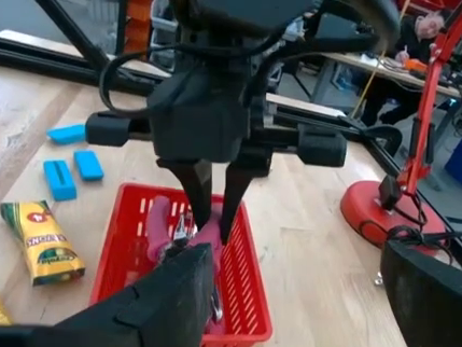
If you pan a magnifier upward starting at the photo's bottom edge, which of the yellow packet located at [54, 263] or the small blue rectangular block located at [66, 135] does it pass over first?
The yellow packet
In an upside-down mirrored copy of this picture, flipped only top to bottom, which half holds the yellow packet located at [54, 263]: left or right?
Left
